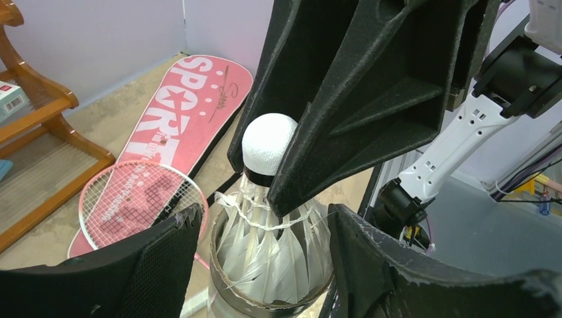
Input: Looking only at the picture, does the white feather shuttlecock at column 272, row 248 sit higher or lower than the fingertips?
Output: Lower
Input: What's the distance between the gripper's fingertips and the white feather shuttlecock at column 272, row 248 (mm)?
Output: Approx. 26 millimeters
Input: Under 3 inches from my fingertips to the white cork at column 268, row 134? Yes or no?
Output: Yes
